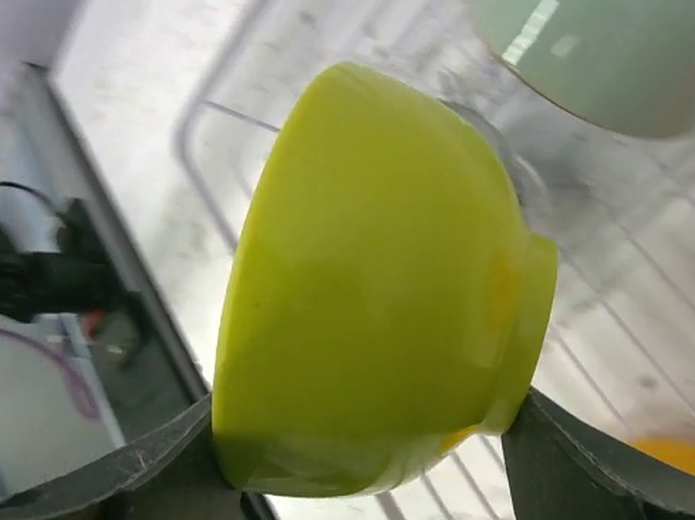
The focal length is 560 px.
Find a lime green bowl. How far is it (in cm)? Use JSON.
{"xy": [392, 284], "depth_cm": 9.9}
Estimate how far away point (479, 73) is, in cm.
34.0
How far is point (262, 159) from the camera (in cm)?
45.0
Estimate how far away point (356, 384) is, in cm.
10.0
